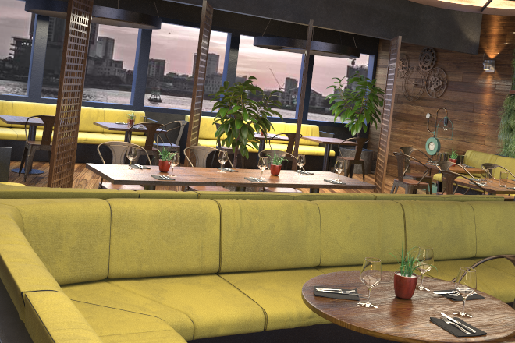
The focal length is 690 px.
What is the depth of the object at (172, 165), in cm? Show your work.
Edges: (175, 152), (173, 176)
True span ≈ 22.2 cm
Apparent span = √((175 - 173)² + (176 - 152)²) = 24 px
Depth = focal length × true span / apparent span = 690 × 22.2 / 24 = 638.2 cm
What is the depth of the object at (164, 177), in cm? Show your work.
Edges: (150, 176), (175, 177)
True span ≈ 21.4 cm
Apparent span = √((175 - 150)² + (177 - 176)²) = 25 px
Depth = focal length × true span / apparent span = 690 × 21.4 / 25 = 590.6 cm
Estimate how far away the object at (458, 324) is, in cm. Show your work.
Edges: (430, 318), (485, 334)
True span ≈ 24.6 cm
Apparent span = √((485 - 430)² + (334 - 318)²) = 57 px
Depth = focal length × true span / apparent span = 690 × 24.6 / 57 = 297.8 cm
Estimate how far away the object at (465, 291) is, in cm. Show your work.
Edges: (466, 267), (462, 317)
True span ≈ 22.6 cm
Apparent span = √((466 - 462)² + (317 - 267)²) = 50 px
Depth = focal length × true span / apparent span = 690 × 22.6 / 50 = 311.9 cm
